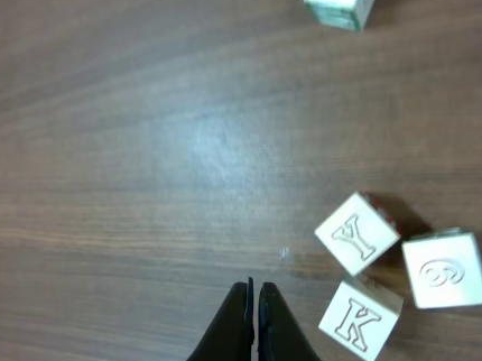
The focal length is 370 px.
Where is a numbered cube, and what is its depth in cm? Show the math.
Pixel: (444, 266)
Endpoints: (437, 233), (454, 306)
Size in the image = √((454 - 437)² + (306 - 233)²) = 75 px
Actual size ≈ 3.2 cm
Depth = focal length · actual size / size in the image = 370 · 3.2 / 75 = 15.8 cm
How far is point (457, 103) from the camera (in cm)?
18.8
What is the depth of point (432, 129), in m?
0.193
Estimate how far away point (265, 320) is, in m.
0.071
